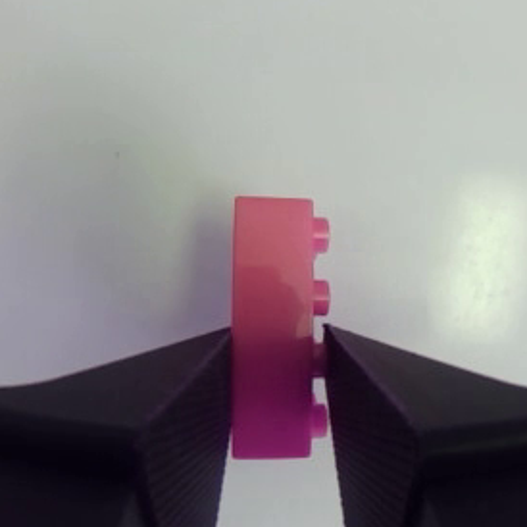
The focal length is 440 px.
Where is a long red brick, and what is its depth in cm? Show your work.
Location: (272, 314)
Opposite edges: (231, 328), (314, 328)
Span in the image = 314 − 231 = 83 px
Actual span ≈ 2.3 cm
Depth = focal length × actual span / span in the image = 440 × 2.3 / 83 = 12.2 cm
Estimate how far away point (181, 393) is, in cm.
6.8
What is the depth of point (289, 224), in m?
0.12
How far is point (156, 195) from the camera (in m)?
0.15
